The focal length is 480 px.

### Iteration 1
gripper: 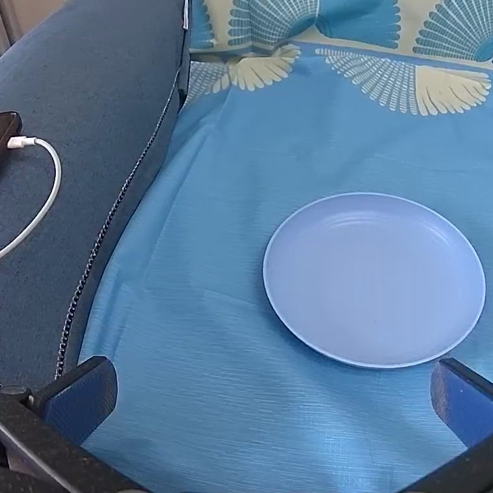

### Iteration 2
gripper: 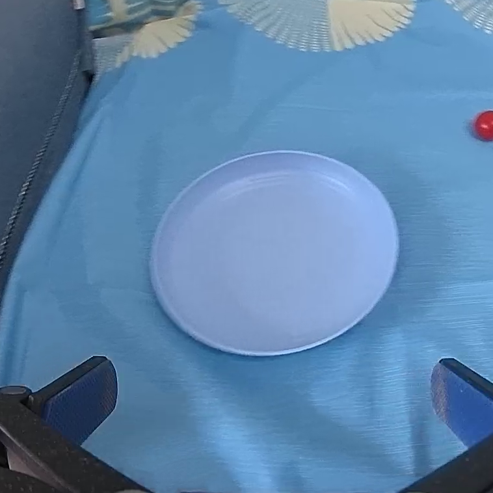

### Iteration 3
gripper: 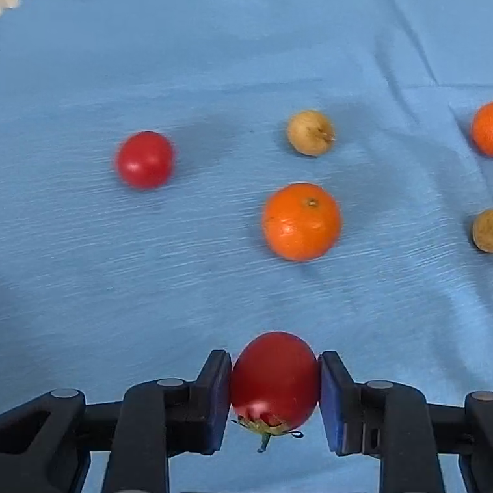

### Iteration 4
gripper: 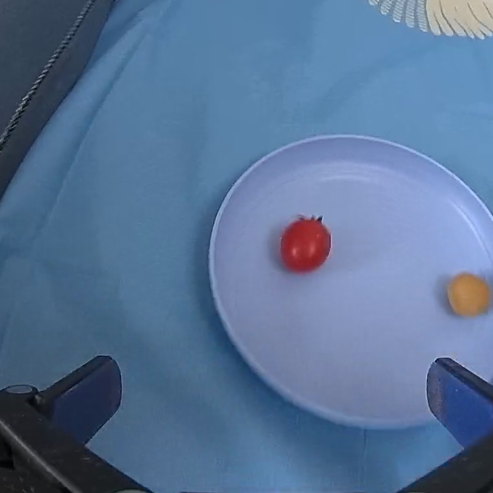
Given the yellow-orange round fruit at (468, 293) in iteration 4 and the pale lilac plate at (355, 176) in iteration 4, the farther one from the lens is the pale lilac plate.

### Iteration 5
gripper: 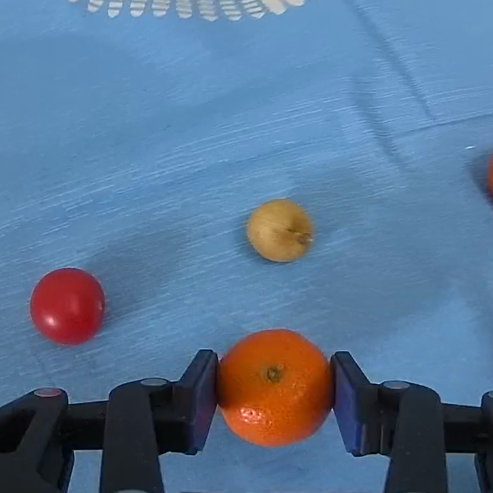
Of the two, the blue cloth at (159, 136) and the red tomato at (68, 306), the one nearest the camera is the red tomato.
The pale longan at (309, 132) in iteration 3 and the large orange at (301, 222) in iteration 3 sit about 6.0 cm from each other.
